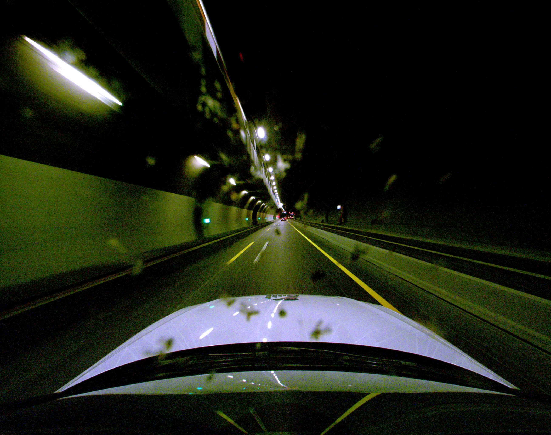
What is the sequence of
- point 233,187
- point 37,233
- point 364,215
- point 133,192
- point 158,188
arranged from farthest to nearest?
1. point 364,215
2. point 233,187
3. point 158,188
4. point 133,192
5. point 37,233

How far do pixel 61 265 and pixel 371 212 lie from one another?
24.8 metres

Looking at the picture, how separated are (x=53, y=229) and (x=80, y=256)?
109 centimetres

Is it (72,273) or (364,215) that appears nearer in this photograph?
(72,273)

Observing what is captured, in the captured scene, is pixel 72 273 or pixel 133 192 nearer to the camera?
pixel 72 273

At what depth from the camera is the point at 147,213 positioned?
9.97 metres

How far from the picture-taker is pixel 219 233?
65.5 feet

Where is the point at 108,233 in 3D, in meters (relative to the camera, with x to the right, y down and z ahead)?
(-6.37, 0.63, 7.70)

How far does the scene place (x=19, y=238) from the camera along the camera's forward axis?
16.7ft

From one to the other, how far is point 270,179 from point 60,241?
85.9ft

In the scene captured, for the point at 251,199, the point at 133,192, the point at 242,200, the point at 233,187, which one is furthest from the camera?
the point at 251,199

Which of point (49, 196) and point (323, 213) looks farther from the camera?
point (323, 213)

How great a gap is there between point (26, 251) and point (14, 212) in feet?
3.18

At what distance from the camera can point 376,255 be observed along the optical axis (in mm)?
6345

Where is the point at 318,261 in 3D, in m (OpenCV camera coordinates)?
(1.32, 1.51, 6.90)

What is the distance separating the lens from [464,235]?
11401mm

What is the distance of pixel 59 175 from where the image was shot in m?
5.90

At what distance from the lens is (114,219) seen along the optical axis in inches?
315

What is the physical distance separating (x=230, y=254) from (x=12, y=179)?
20.3ft

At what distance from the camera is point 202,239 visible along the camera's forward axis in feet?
46.7

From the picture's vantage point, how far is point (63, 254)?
6.00m

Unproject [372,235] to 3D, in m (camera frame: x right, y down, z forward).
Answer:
(7.51, 1.52, 16.63)

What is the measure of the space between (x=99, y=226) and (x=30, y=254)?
2.20 meters
